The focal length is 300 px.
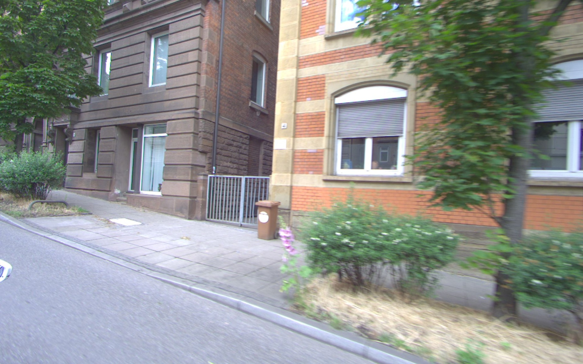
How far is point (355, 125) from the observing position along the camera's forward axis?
7338 mm

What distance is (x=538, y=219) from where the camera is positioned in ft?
17.9

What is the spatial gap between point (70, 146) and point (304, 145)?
36.0 feet

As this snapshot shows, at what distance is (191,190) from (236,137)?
2.75m

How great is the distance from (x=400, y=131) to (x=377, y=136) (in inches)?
20.7

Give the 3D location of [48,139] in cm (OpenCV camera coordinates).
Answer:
(-1088, -217, 1332)

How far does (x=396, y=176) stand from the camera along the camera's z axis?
22.6 ft

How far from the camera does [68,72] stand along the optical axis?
28.3ft

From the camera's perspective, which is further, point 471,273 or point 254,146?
point 254,146

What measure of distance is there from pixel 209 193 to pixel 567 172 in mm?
8856

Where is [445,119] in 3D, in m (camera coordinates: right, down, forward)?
(1.85, -0.82, 3.62)

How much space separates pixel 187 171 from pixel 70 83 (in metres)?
4.21

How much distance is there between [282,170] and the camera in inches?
312

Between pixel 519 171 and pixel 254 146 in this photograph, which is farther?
pixel 254 146

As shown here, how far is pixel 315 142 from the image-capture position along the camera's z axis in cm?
758

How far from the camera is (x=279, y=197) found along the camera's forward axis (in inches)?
313

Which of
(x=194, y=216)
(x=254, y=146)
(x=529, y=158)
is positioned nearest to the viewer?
(x=529, y=158)

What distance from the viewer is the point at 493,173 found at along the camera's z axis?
3.34 m

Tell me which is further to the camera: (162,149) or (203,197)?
(162,149)

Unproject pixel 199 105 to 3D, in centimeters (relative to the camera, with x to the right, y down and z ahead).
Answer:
(-301, -263, 971)

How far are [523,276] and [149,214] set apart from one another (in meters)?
9.46

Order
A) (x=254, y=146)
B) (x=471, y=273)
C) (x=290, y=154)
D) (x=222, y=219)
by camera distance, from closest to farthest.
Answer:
(x=471, y=273), (x=290, y=154), (x=222, y=219), (x=254, y=146)

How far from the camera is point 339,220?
3.83 metres
